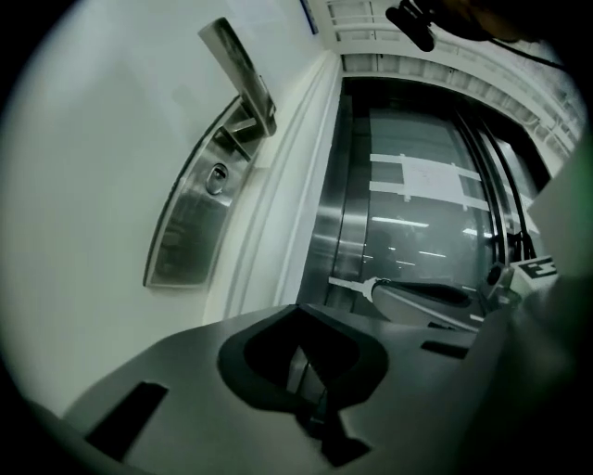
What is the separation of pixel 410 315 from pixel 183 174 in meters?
0.242

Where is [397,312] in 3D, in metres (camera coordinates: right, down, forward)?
(0.090, 0.068, 0.098)

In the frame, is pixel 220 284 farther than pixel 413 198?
No

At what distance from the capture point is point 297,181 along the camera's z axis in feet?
0.846

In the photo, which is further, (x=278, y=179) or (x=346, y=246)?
(x=346, y=246)

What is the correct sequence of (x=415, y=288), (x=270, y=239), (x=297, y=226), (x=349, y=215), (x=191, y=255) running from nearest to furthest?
1. (x=415, y=288)
2. (x=191, y=255)
3. (x=270, y=239)
4. (x=297, y=226)
5. (x=349, y=215)

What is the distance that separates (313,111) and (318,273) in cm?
47.2

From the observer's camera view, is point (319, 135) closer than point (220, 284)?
No

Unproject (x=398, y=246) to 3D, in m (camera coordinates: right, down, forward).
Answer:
(0.400, 0.041, 0.474)

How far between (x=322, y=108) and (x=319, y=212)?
13.71 inches

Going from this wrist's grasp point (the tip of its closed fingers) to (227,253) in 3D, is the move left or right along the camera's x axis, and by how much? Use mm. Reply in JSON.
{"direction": "left", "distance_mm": 97}

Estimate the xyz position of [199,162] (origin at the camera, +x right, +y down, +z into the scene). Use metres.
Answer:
(-0.102, -0.077, 0.120)

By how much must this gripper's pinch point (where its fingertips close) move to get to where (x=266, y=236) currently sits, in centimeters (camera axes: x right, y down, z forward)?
(-5.3, -5.3, 9.8)

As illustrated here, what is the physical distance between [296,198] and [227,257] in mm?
160

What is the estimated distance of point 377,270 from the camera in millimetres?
477

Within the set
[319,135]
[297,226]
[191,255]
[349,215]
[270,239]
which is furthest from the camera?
[349,215]

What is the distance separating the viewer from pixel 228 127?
133 mm

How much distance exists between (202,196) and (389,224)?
0.612m

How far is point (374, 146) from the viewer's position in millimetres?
630

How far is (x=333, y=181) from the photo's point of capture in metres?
0.536

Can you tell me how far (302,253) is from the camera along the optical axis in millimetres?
413

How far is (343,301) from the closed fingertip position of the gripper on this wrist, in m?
0.451

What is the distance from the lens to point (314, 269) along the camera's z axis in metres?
0.452

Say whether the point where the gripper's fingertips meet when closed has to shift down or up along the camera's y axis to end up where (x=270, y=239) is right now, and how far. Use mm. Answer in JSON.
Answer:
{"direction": "up", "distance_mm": 47}

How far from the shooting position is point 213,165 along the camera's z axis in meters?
0.134

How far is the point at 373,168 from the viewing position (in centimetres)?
59.8

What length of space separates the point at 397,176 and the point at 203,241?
76.5 cm
